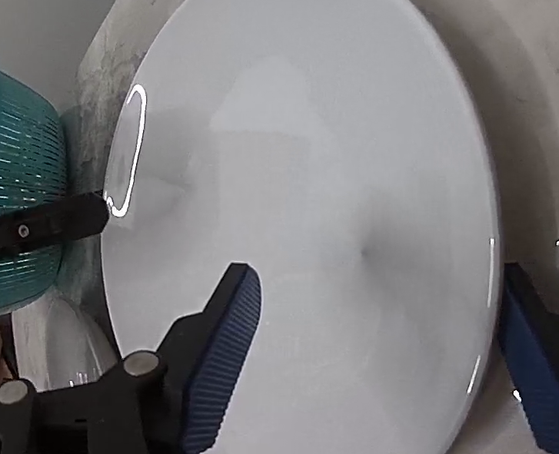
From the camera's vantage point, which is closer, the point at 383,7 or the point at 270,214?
the point at 383,7

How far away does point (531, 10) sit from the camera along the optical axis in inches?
4.36

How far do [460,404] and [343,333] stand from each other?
5.8cm

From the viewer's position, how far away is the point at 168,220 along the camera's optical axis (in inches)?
9.87

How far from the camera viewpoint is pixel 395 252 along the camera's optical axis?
146 mm

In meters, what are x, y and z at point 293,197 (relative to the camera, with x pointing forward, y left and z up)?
(0.185, -0.005, 0.012)

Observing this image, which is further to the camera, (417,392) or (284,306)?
(284,306)

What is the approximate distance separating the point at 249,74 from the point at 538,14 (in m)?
0.124

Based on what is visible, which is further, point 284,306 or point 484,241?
point 284,306

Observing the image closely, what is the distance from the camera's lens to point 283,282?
7.46 inches

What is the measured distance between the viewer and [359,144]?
15.6 centimetres

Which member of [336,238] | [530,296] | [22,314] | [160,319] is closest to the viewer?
[530,296]

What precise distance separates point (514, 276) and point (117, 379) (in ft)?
0.305

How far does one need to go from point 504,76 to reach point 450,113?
0.072ft

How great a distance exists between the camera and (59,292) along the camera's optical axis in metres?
0.437

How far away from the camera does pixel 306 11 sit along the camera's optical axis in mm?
161

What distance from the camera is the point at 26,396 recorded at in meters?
0.078

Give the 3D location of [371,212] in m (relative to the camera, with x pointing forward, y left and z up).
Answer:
(0.154, -0.030, 0.005)

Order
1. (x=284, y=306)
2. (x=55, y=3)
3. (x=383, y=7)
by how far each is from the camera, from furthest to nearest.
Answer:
(x=55, y=3) > (x=284, y=306) > (x=383, y=7)

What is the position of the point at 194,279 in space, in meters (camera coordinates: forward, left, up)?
(0.234, 0.043, -0.027)

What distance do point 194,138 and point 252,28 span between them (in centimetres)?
6.8

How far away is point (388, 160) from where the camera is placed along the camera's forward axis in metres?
0.145

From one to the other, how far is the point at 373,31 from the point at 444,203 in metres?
0.059
